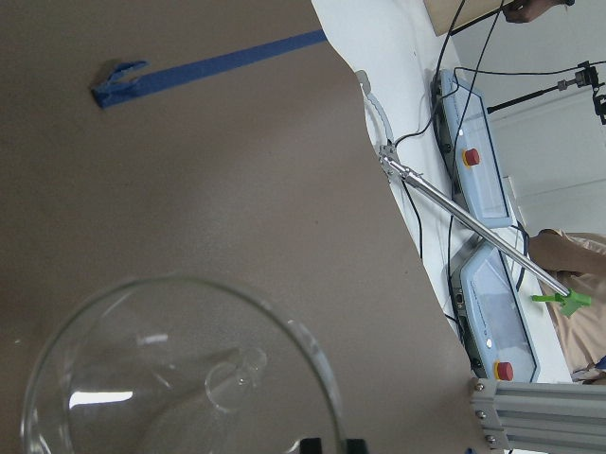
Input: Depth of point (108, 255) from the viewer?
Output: Around 193 mm.
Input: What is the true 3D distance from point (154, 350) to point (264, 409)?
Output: Around 76 mm.
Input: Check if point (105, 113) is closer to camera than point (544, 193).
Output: Yes.
